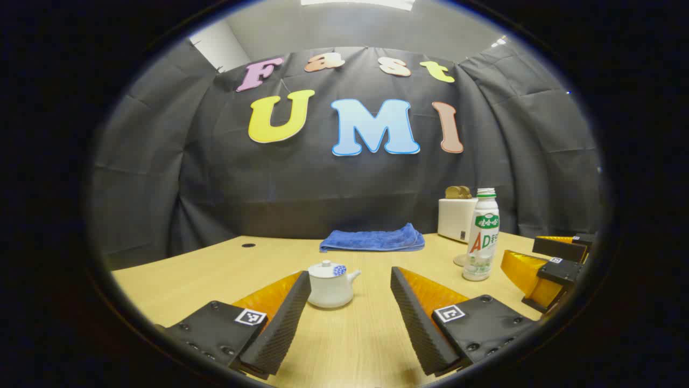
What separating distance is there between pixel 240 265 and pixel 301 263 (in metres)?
0.187

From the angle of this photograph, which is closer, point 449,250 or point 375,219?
point 449,250

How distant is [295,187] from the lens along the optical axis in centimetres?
69.2

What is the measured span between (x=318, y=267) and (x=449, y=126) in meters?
0.892

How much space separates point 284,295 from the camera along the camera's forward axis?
97 mm

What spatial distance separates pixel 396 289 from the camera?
11.8 centimetres

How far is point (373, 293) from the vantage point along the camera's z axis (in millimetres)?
274

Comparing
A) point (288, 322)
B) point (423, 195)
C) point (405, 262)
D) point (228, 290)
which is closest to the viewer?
point (288, 322)

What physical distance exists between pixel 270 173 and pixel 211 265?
0.489 m

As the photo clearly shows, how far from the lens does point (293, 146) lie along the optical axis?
69.1 cm

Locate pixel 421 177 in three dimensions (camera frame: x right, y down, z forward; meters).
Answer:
(0.328, -0.101, 0.677)

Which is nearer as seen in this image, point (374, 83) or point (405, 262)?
point (405, 262)

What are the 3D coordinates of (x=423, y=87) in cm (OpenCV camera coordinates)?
(44.4, -70.0, 68.9)

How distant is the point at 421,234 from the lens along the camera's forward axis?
2.066ft

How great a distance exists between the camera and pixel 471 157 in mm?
680

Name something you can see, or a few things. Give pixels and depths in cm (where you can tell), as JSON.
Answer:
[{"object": "wooden table", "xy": [344, 345]}, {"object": "folded blue towel", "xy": [371, 238], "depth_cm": 57.1}, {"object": "white water bottle", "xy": [480, 237]}, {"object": "pale round coaster", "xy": [459, 260], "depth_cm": 35.4}, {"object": "small white teapot", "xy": [329, 288], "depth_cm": 22.9}]

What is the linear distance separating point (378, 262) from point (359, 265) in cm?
5.6

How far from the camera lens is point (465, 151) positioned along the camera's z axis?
0.680 metres
